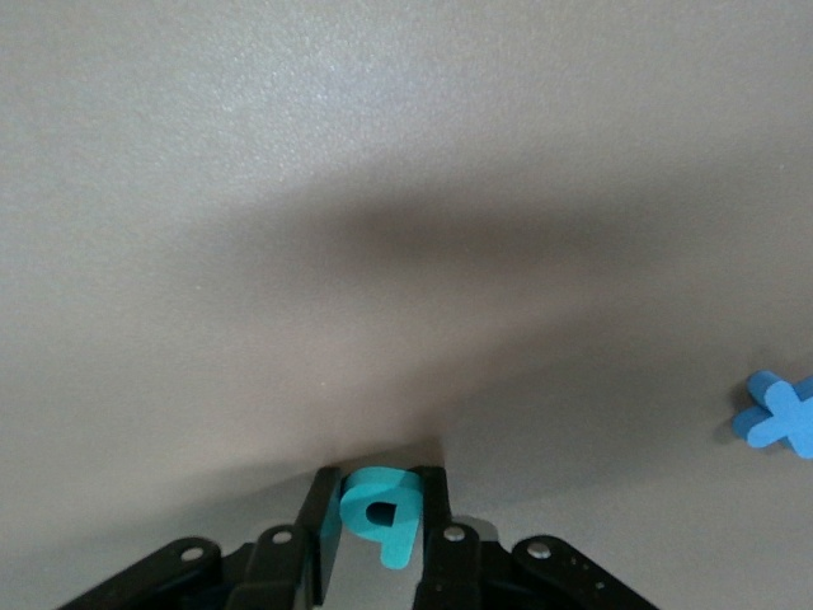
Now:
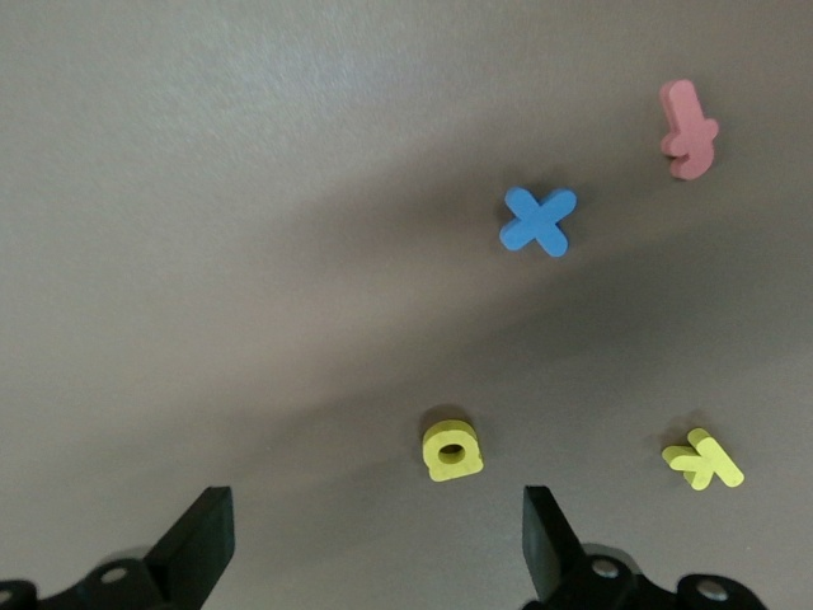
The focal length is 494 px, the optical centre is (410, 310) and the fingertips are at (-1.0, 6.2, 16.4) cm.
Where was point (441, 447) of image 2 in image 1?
out of view
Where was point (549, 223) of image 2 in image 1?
[808, 421]
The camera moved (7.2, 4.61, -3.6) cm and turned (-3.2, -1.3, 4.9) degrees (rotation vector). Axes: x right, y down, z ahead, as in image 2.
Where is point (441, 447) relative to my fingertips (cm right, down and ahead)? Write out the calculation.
In image 1: out of view, so can't triangulate
Depth ≈ 21.1 cm
Right of the camera = (x - centre x) × depth / focal length = (441 - 410) × 21.1 / 494 = 1.3 cm
Down from the camera = (y - centre y) × depth / focal length = (447 - 310) × 21.1 / 494 = 5.9 cm
Offset = (right, down, depth) - fingertips = (1.3, 5.9, 21.1) - (-1.0, 6.2, 16.4) = (2.3, -0.3, 4.7) cm
Between the fingers? no
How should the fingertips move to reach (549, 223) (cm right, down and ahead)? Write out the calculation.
In image 1: (808, 421)
Lens distortion: small
With the camera's turn undone = (808, 421) rotated by (3.2, 1.3, -4.9) degrees = (830, 359)
Disparity in x = 830 - 549 = 281 px
Pixels from centre = 830 - 410 = 420 px
Depth = (focal length × move right - pixels from centre × move ahead) / disparity = (494 × 7.2 - 420 × (-3.6)) / 281 = (3556.8 - (-1512)) / 281 = 5068.8 / 281 = 18.0 cm
Right of the camera = (x - centre x) × depth / focal length = (549 - 410) × 18.0 / 494 = 5.1 cm
Down from the camera = (y - centre y) × depth / focal length = (223 - 310) × 18.0 / 494 = -3.2 cm
Offset = (right, down, depth) - fingertips = (5.1, -3.2, 18.0) - (-1.0, 6.2, 16.4) = (6.1, -9.4, 1.6) cm
Between the fingers? no
